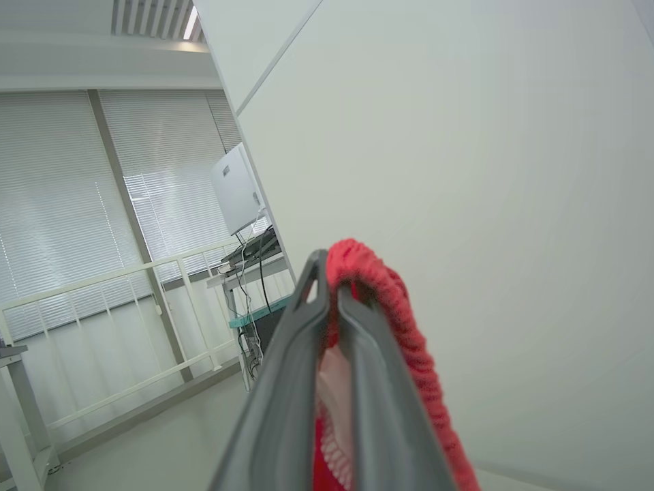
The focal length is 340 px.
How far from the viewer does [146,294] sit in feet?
6.96

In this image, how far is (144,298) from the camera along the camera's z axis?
2.12m

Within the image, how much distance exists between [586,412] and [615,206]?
0.35m

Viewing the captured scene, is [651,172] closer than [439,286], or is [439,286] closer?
[651,172]

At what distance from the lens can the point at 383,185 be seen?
76.5cm

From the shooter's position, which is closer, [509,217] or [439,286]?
[509,217]

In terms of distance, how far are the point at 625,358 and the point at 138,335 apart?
2.31m

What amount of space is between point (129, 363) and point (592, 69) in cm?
243.7

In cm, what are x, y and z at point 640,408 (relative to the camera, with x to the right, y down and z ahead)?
(47.7, 24.9, 47.3)

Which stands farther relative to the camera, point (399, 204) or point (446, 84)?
point (399, 204)

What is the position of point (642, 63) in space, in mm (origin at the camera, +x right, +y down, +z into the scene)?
(410, -236, 398)

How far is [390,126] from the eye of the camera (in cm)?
72.3

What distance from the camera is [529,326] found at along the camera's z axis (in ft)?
1.91

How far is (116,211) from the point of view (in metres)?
2.13

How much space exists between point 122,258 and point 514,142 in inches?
88.27

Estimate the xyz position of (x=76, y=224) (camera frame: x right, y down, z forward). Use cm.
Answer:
(-150.3, -13.0, 201.7)

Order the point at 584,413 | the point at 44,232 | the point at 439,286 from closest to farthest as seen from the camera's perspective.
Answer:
the point at 584,413, the point at 439,286, the point at 44,232

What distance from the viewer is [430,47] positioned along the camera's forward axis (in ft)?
2.01

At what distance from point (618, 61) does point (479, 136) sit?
212mm

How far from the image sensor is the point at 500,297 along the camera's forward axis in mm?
614

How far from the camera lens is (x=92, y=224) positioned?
2.06 metres

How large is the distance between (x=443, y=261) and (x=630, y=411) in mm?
381

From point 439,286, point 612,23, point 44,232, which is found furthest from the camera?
point 44,232
